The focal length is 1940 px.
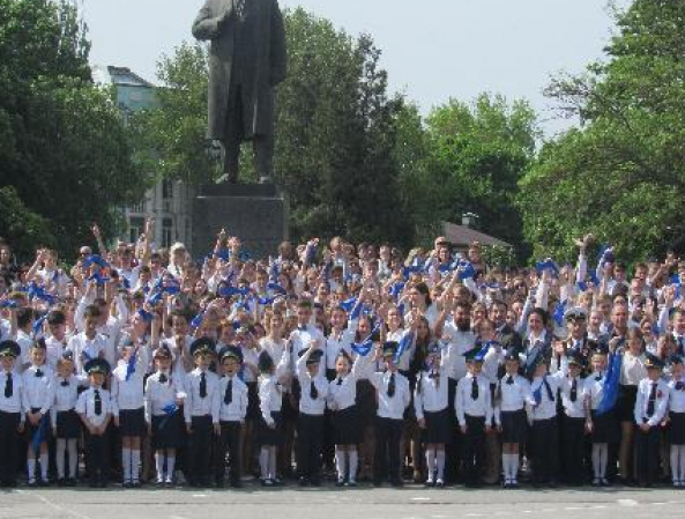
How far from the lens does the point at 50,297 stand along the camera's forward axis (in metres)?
22.9

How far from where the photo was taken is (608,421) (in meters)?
21.5

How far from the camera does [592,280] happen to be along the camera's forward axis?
26300 mm

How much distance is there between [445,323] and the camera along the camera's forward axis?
21.9 m

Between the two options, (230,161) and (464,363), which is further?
(230,161)

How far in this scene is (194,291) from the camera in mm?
23222

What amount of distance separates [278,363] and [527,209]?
43.4 meters

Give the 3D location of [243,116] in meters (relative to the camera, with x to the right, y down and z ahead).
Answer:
(-1.38, -1.99, 26.90)

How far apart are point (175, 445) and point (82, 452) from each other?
1.18 m

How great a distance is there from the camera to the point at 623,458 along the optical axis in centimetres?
2158

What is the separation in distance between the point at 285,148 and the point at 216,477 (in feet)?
178

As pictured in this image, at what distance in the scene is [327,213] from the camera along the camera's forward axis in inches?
2763

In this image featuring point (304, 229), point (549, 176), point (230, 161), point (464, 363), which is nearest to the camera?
point (464, 363)

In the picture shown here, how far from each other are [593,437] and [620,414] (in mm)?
400

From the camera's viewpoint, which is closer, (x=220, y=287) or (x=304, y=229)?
(x=220, y=287)

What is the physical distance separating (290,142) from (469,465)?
54.4m

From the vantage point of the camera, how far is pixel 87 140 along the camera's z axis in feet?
212

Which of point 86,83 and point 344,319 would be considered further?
point 86,83

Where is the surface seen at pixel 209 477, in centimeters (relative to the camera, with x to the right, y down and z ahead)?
(-144, 236, 2095)

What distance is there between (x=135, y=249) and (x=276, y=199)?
2140mm

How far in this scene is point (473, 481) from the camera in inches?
838

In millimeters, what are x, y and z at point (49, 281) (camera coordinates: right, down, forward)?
(-3709, 278, 24425)

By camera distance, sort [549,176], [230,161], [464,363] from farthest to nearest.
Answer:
[549,176]
[230,161]
[464,363]
